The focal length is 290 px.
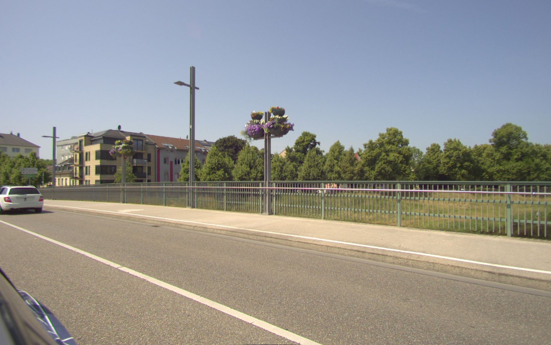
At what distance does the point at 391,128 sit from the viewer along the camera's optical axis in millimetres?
75420

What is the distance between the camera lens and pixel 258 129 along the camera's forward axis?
11.2 m

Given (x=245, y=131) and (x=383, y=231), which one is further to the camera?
(x=383, y=231)

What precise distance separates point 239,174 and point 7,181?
36.6 meters

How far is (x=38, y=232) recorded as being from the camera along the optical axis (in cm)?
881

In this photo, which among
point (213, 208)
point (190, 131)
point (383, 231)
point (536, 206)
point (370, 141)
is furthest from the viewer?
point (370, 141)

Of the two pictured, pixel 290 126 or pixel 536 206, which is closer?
pixel 536 206

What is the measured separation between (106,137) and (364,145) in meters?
55.8

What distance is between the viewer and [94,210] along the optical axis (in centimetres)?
1539

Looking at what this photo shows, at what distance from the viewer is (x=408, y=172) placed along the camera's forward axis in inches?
2786

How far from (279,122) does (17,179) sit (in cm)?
4714

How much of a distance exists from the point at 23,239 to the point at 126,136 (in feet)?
190

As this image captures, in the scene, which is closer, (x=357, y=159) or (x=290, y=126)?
(x=290, y=126)

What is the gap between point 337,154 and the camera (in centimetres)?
7394

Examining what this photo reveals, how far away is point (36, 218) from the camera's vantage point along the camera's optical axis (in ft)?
43.6

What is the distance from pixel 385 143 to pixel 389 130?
3.71 metres

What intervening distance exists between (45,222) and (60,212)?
5.26 metres

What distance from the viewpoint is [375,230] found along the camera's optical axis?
42.3m

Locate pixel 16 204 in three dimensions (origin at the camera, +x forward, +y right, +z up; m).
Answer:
(13.75, -12.24, -1.53)

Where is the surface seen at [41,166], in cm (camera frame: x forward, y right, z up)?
(4347, -3484, 71)

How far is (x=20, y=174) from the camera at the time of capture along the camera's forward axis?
133ft

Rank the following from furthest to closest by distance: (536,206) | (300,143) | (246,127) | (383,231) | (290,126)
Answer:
(300,143)
(383,231)
(246,127)
(290,126)
(536,206)

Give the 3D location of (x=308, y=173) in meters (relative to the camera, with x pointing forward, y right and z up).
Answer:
(56.49, 7.37, -0.43)
